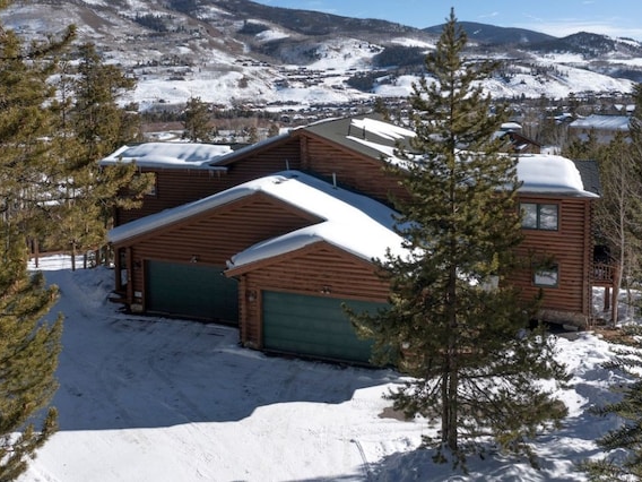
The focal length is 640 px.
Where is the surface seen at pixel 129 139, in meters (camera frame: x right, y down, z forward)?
(-10.28, -5.43, 34.44)

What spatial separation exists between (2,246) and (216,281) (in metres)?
11.0

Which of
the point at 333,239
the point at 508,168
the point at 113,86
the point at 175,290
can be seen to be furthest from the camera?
the point at 113,86

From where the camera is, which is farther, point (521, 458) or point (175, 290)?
point (175, 290)

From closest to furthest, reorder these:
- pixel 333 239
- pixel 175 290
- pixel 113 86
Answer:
pixel 333 239 < pixel 175 290 < pixel 113 86

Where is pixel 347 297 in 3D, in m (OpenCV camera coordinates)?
(0.71, 1.49, 16.99)

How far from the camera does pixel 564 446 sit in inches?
454

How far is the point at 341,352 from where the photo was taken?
679 inches

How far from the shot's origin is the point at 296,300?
17.7m

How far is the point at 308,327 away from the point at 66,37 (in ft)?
30.7

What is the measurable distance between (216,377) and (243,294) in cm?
274

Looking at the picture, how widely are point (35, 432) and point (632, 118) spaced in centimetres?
4178

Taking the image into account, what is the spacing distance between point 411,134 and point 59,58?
19.8 m

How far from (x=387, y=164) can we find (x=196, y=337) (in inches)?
412

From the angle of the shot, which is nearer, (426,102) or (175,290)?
(426,102)

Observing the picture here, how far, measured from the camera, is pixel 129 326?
66.5 feet

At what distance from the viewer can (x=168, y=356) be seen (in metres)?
17.7

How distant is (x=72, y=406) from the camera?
47.8 ft

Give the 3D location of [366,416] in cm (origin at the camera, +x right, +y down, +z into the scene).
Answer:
(101, 389, 1409)

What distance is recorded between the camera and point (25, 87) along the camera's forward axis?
12.7 metres

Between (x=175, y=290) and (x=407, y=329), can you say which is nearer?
(x=407, y=329)

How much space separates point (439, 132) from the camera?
35.1 feet

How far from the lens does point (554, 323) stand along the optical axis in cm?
2178
